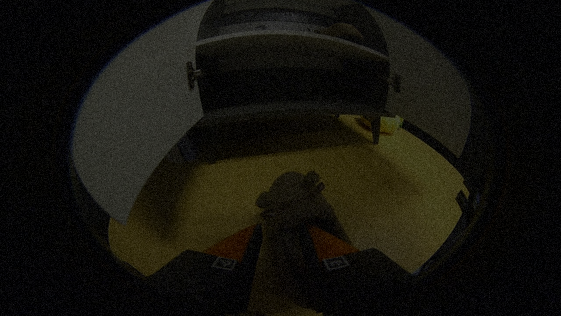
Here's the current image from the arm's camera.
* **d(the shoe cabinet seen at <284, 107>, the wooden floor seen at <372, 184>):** 0.248 metres
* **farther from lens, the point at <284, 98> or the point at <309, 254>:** the point at <284, 98>
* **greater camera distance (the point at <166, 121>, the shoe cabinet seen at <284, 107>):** the shoe cabinet seen at <284, 107>
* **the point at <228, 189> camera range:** 0.242 metres
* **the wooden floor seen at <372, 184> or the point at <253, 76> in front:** the wooden floor seen at <372, 184>
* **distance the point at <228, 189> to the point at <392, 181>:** 0.344 metres
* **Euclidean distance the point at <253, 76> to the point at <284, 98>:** 0.186 metres
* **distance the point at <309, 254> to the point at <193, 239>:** 0.182 metres
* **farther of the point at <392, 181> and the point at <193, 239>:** the point at <392, 181>
